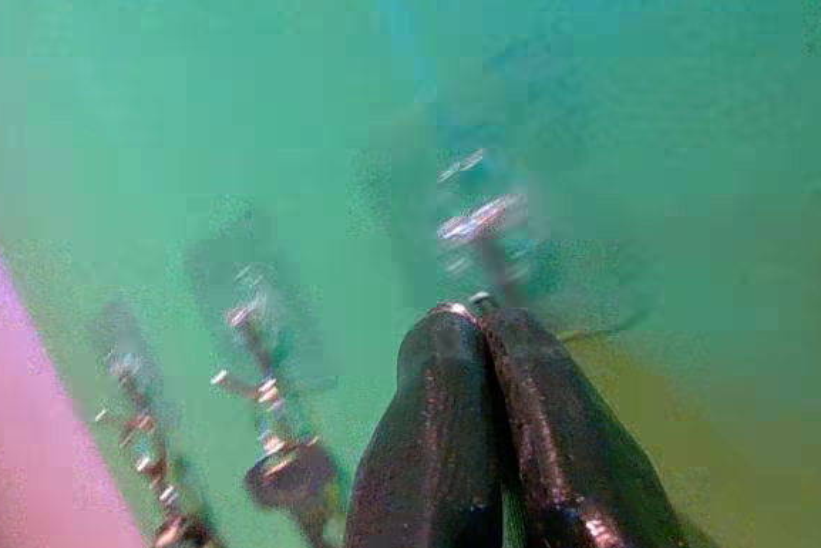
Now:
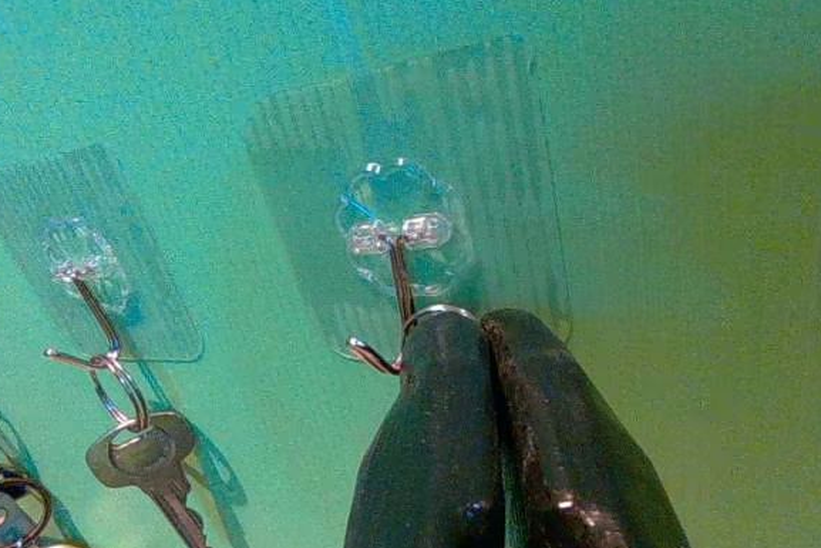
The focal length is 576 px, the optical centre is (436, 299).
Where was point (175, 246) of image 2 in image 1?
[311, 278]
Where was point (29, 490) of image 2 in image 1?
[208, 542]
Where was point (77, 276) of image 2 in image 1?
[244, 318]
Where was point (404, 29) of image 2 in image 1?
[462, 47]
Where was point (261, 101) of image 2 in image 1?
[365, 137]
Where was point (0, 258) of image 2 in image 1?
[194, 316]
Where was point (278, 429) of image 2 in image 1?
hidden
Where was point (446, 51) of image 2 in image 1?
[494, 56]
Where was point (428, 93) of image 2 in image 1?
[487, 95]
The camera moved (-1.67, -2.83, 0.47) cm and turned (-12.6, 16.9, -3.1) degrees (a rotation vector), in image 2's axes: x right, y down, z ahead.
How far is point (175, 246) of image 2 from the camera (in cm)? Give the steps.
Match in image 1: (311, 278)
Lens distortion: small
Corrected for the turn = (311, 278) rotated by (12.6, -16.9, 3.1) degrees = (111, 123)
Parallax in y = 123 − 246 = -123 px
Pixels from centre = 123 − 299 = -176 px
Depth = (focal length × move down − pixels from centre × move ahead) ÷ parallax = (576 × (-2.83) − (-176) × 0.47) ÷ (-123) = (-1630.08 − (-82.72)) ÷ (-123) = -1547.36 ÷ (-123) = 12.6 cm
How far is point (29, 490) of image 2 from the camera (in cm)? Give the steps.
Match in image 1: (208, 542)
Lens distortion: small
Corrected for the turn = (208, 542) rotated by (12.6, -16.9, 3.1) degrees = (-8, 414)
Parallax in y = 414 − 490 = -76 px
Pixels from centre = 414 − 299 = 115 px
Depth = (focal length × move down − pixels from centre × move ahead) ÷ parallax = (576 × (-2.83) − 115 × 0.47) ÷ (-76) = (-1630.08 − 54.05) ÷ (-76) = -1684.13 ÷ (-76) = 22.2 cm
